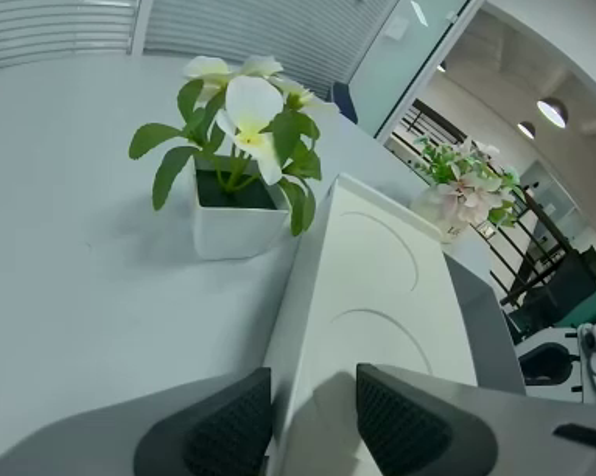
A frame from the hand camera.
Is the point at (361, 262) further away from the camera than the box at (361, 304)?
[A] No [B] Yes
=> [B]
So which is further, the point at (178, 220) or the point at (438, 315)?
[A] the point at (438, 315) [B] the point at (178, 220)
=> [B]
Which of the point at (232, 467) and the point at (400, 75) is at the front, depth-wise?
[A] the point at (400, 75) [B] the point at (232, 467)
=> [B]
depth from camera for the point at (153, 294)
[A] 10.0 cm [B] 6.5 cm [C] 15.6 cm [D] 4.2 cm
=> [C]
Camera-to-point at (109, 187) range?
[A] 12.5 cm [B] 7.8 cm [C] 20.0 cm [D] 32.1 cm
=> [C]
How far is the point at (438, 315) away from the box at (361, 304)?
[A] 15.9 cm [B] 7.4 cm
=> [B]
